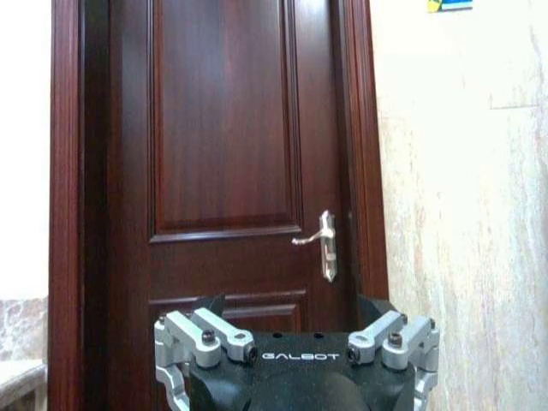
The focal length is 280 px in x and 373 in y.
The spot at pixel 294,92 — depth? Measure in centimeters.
About 82.8cm.
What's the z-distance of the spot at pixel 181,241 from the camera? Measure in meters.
Looks like 0.801m.
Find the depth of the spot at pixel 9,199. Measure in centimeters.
Close to 71.5cm.
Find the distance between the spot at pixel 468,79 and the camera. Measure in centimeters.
Roughly 72.3cm from the viewpoint.
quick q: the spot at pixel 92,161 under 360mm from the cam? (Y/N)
N
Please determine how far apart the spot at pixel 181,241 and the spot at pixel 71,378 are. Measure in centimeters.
Somewhere around 35.1cm.
